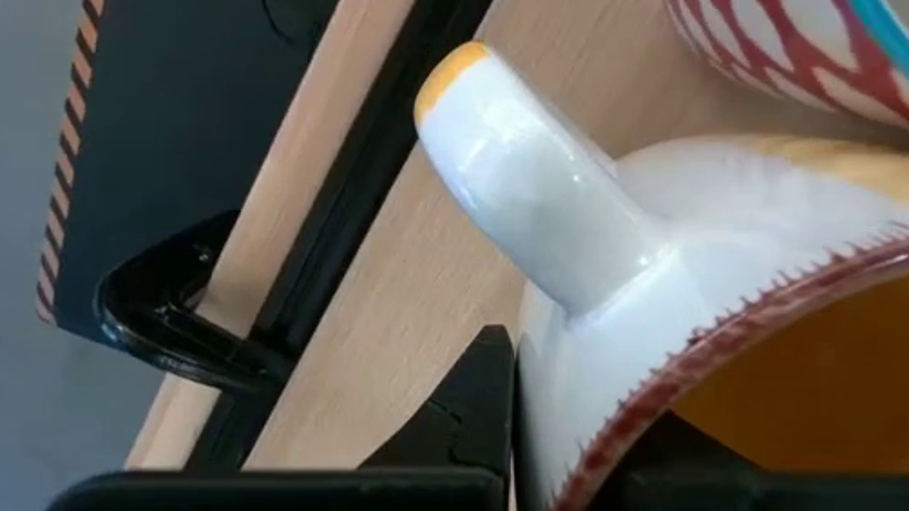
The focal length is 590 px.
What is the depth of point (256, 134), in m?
0.996
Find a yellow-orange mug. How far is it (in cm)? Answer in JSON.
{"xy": [799, 301], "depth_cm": 5.7}
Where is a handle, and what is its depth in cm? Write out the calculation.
Location: (526, 176)
Edge pixels: (480, 229), (576, 133)
Apparent span = sqrt((576 - 480)^2 + (229 - 133)^2) = 136 px
True span: about 1.6 cm
Distance from the camera = focal length * true span / apparent span = 590 * 1.6 / 136 = 6.9 cm
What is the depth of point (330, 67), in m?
0.193
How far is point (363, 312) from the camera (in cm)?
18.4
